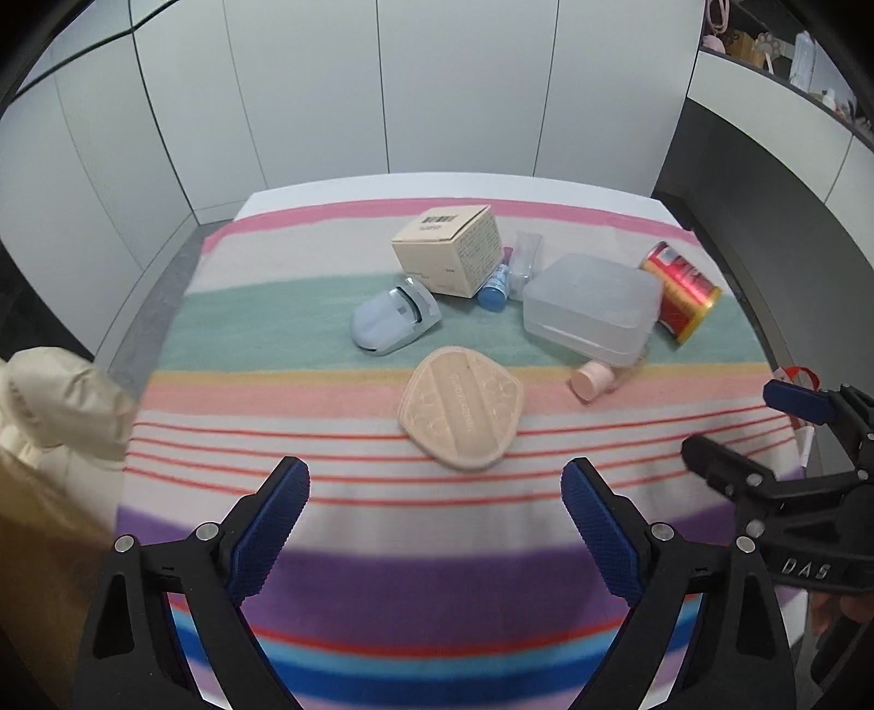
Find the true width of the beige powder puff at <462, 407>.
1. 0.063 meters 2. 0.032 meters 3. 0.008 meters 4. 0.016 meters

1. 0.063 meters

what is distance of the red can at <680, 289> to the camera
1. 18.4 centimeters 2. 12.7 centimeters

1. 18.4 centimeters

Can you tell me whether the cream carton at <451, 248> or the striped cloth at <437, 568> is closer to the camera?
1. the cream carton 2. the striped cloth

2. the striped cloth

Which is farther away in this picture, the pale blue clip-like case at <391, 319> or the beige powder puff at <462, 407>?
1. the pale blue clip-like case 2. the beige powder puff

1. the pale blue clip-like case

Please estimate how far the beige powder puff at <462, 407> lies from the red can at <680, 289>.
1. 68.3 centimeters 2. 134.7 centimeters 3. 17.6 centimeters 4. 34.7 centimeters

3. 17.6 centimeters

